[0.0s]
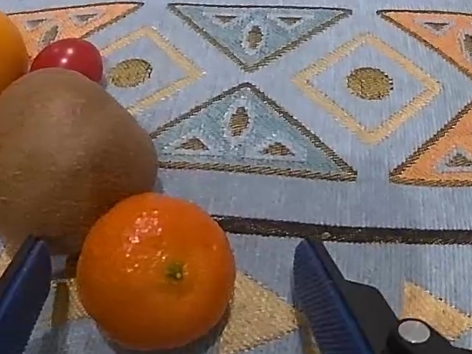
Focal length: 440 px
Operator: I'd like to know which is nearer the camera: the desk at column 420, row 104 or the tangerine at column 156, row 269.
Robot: tangerine
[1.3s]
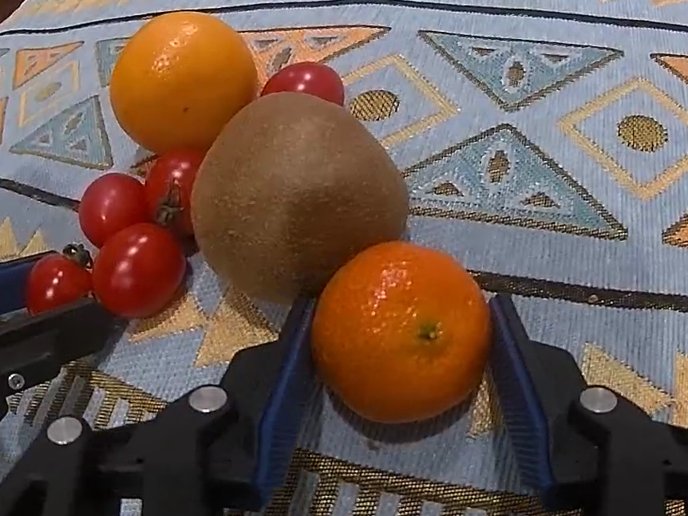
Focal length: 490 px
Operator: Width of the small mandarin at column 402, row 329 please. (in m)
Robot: 0.040
